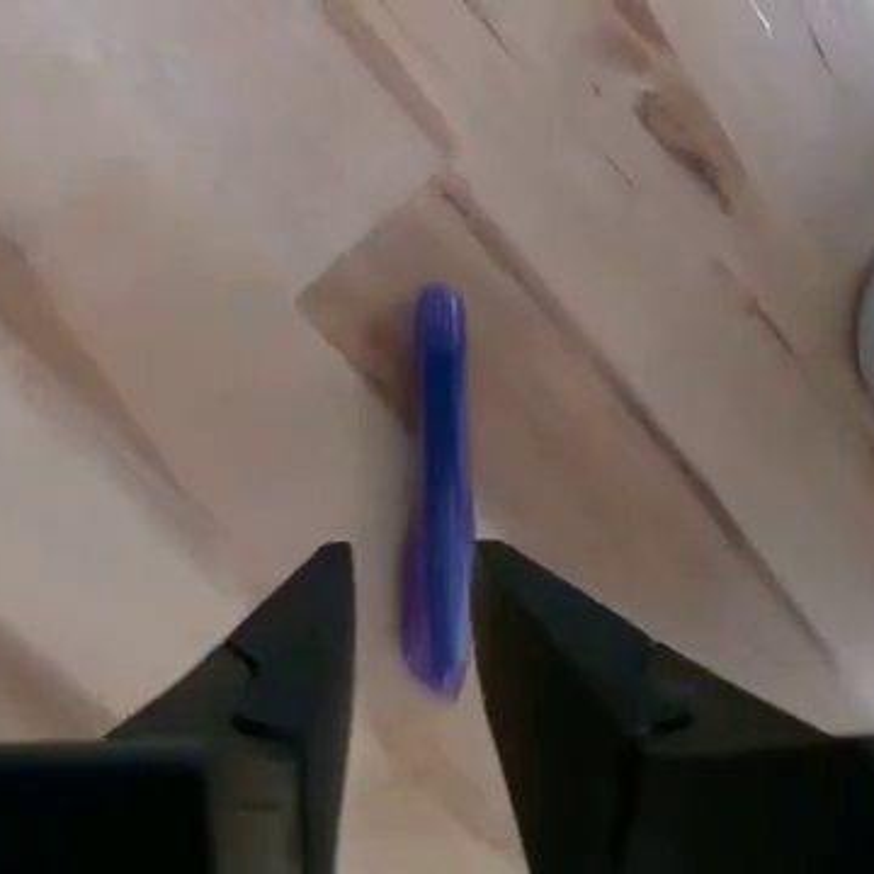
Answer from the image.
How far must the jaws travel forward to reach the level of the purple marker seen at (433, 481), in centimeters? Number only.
5.4
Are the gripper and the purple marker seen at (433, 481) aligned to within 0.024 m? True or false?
True.
